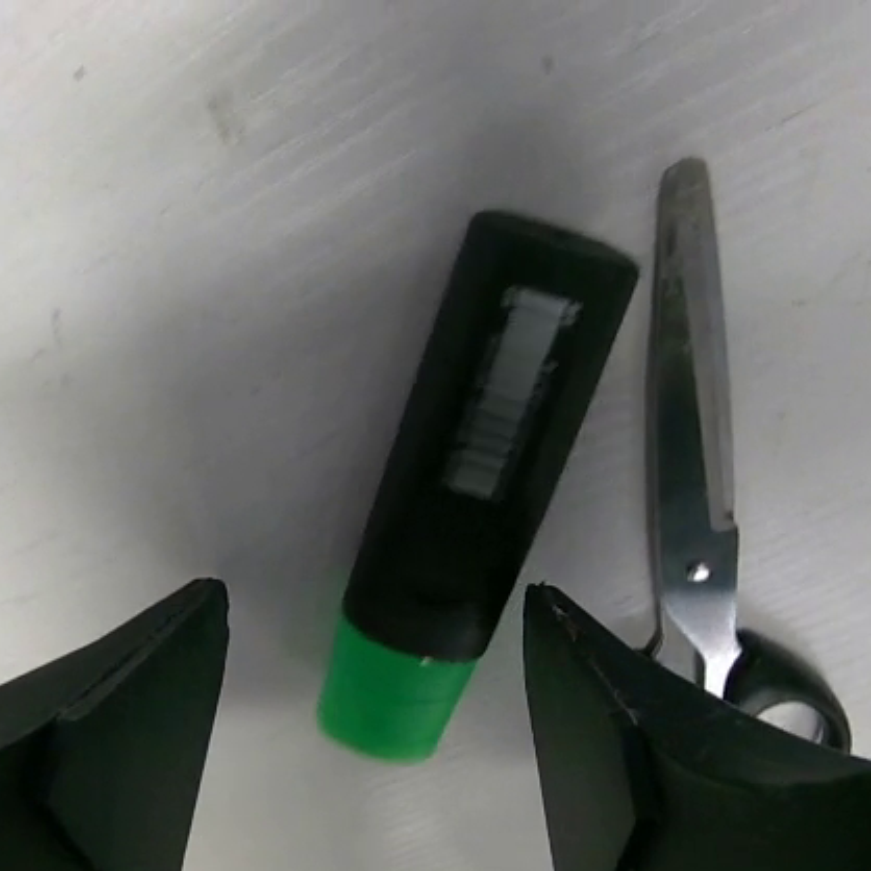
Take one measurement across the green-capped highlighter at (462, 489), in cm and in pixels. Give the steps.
Physical size ~ 2.6 cm
Edge pixels: (388, 463), (540, 518)
Apparent size = sqrt((540 - 388)**2 + (518 - 463)**2) = 162 px
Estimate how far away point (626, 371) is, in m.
0.127
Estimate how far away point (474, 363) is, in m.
0.116
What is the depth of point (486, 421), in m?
0.121
